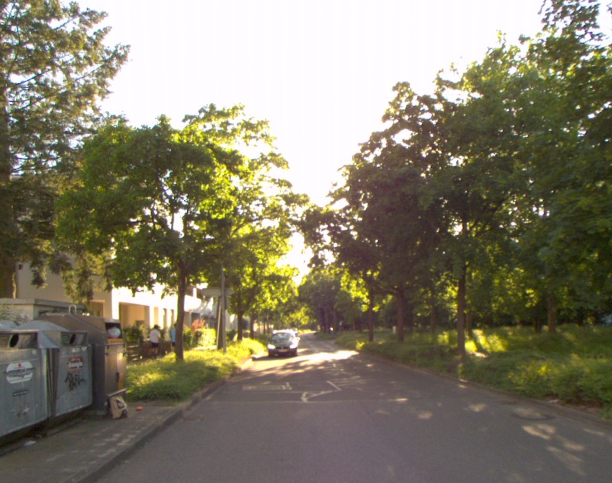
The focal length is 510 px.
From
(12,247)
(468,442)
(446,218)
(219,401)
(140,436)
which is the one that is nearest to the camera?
(468,442)

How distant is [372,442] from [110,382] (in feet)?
15.2

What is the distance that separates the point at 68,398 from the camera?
24.2 feet

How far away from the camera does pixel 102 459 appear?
622cm

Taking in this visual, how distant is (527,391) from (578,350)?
11.0 meters

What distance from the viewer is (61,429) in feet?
24.3

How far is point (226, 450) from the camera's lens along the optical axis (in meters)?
6.95

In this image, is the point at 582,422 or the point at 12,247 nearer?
the point at 582,422

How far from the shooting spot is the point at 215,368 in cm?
1671

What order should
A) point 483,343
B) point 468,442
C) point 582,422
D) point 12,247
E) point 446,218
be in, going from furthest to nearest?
point 483,343 > point 12,247 > point 446,218 > point 582,422 > point 468,442

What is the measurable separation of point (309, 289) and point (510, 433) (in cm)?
6459

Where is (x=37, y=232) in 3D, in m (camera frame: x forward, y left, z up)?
(24.37, 12.32, 0.24)

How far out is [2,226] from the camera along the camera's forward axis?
23661 millimetres

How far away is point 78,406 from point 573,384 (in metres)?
8.57

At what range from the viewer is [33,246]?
77.9 ft

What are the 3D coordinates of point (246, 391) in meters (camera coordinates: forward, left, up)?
(13.96, 1.68, -4.25)

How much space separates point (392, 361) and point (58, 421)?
19.8 metres

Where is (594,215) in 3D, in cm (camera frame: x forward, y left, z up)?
(867, -489, 40)

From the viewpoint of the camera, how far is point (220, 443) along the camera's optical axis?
7418mm

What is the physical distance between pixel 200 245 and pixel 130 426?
12024 mm

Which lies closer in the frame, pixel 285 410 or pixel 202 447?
pixel 202 447

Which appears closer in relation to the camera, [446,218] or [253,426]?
[253,426]

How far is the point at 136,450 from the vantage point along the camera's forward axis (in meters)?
6.70
